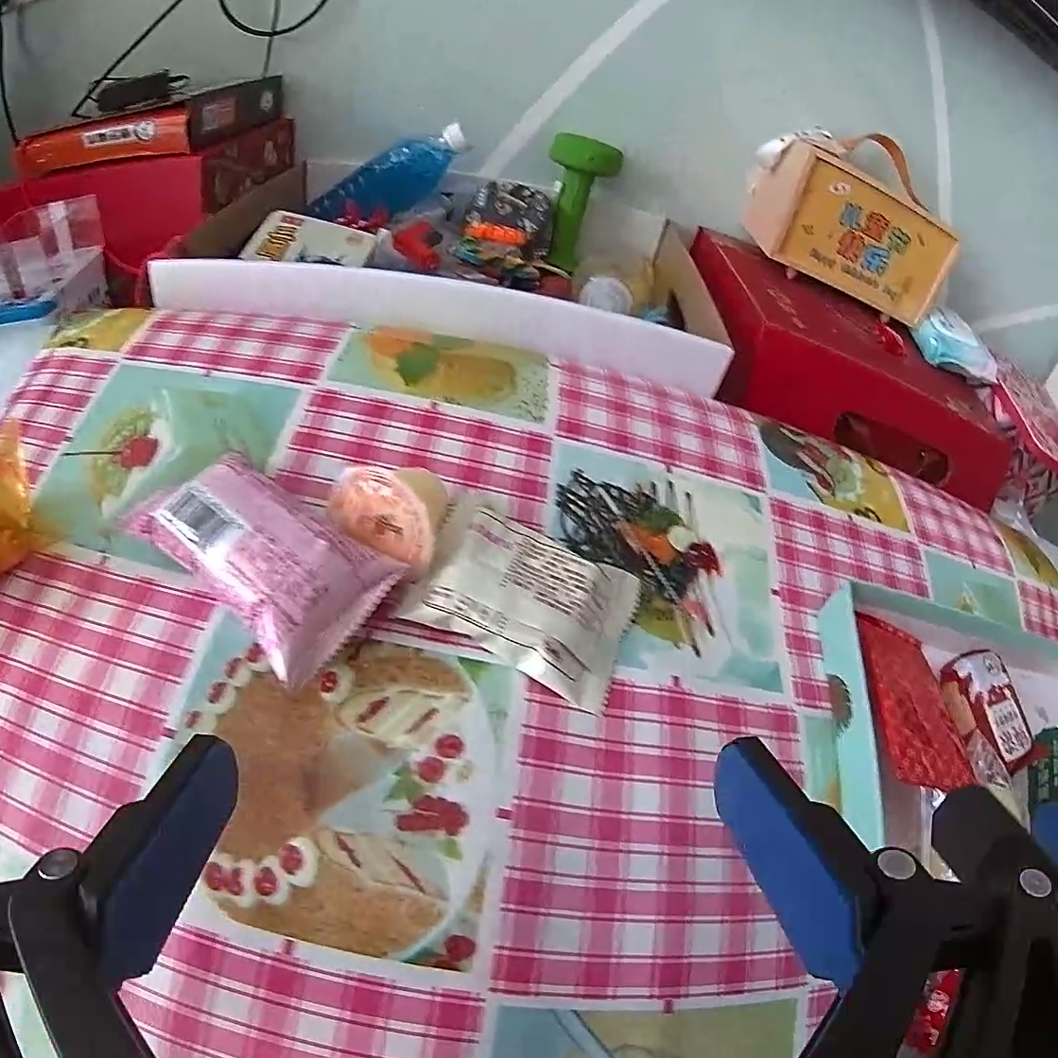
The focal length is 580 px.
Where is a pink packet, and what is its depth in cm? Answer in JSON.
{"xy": [277, 560], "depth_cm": 19.2}
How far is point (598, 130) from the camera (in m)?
0.459
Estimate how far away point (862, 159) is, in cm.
38.5
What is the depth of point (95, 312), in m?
0.296
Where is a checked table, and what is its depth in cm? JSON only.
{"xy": [598, 874], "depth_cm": 17.5}
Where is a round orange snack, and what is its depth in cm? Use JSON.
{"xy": [381, 517], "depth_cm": 21.7}
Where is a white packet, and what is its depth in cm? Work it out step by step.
Position in the image: (532, 598)
Opposite edges: (444, 561), (617, 646)
Span in pixels = √((617 - 444)² + (646 - 561)²) = 193 px
True span ≈ 7.7 cm
Depth = focal length × true span / span in pixels = 580 × 7.7 / 193 = 23.1 cm
